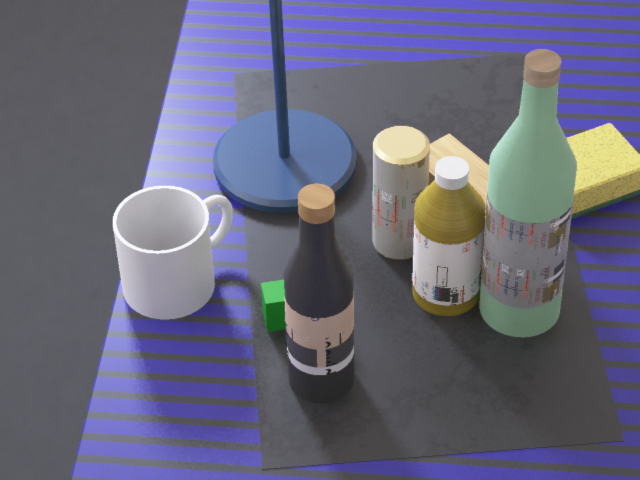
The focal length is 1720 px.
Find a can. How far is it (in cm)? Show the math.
Position in the image: (398, 188)
Edges: (373, 193), (420, 193)
Span in the image = 420 - 373 = 47 px
Actual span: about 4.5 cm
Depth = focal length * actual span / span in the image = 1720 * 4.5 / 47 = 164.7 cm
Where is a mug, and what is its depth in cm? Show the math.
Position in the image: (171, 271)
Edges: (153, 317), (178, 187)
Span in the image = sqrt((178 - 153)^2 + (317 - 187)^2) = 132 px
Actual span: about 12.5 cm
Depth = focal length * actual span / span in the image = 1720 * 12.5 / 132 = 162.9 cm
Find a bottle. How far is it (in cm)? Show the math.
Position in the image: (448, 241)
Edges: (414, 233), (483, 238)
Span in the image = sqrt((483 - 414)^2 + (238 - 233)^2) = 69 px
Actual span: about 6.3 cm
Depth = focal length * actual span / span in the image = 1720 * 6.3 / 69 = 157.0 cm
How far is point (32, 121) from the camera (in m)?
2.840
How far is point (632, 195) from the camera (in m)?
1.725
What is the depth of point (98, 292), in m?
2.566
